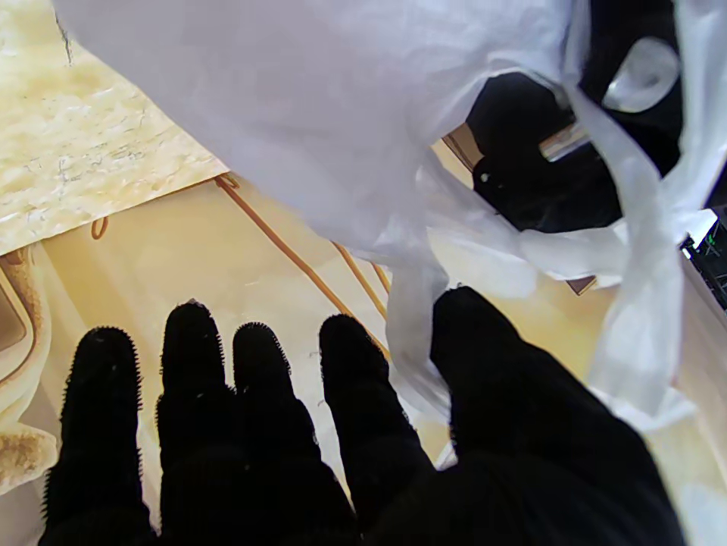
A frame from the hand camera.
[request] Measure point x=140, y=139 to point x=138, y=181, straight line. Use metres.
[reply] 0.071 m
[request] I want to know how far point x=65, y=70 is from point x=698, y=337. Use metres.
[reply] 1.011 m
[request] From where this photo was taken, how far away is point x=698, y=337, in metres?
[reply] 0.804 m
